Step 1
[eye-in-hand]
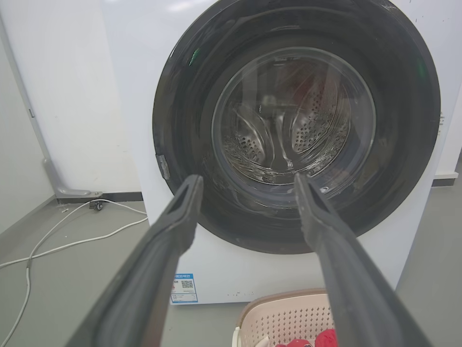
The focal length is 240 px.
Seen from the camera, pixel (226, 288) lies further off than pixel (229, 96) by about 0.188 m.
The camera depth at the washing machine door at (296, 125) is 0.475 m.
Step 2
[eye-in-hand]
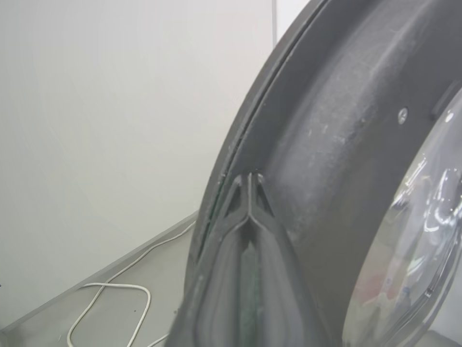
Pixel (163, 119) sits 0.784 m from the camera.
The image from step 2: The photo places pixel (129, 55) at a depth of 0.659 m.
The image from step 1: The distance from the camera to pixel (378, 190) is 0.438 m.
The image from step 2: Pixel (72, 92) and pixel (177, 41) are 0.326 m apart.
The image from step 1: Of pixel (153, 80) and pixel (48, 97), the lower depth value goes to pixel (153, 80).
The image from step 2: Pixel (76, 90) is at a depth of 0.615 m.
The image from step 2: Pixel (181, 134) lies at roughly 0.843 m from the camera.
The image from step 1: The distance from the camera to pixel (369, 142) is 0.432 m.
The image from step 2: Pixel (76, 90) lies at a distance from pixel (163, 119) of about 0.243 m.
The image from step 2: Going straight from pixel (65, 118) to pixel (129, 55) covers 0.235 m.
